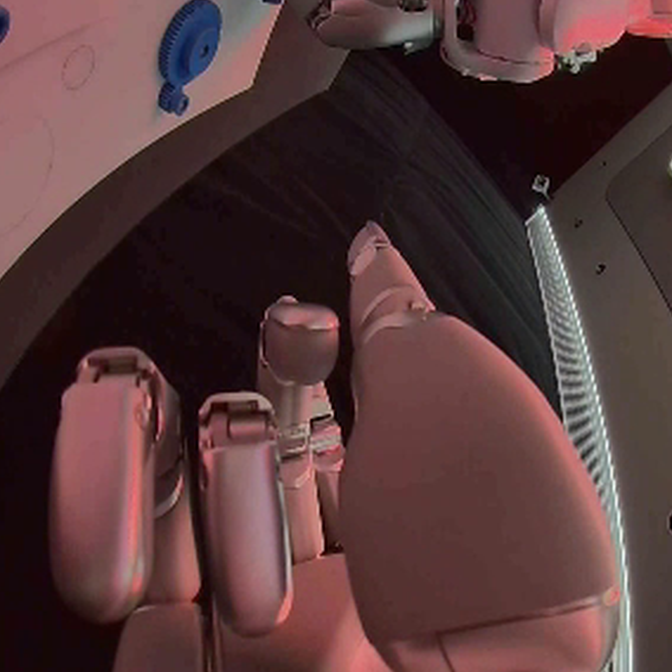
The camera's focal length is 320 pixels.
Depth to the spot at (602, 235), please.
169.7 centimetres from the camera.

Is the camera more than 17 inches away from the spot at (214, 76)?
nope

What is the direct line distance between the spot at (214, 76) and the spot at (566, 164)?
Just about 299.7 centimetres.

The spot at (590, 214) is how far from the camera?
The camera is 187.4 centimetres from the spot at (590, 214).

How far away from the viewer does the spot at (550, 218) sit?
About 227.0 centimetres.

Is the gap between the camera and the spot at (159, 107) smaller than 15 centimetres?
nope

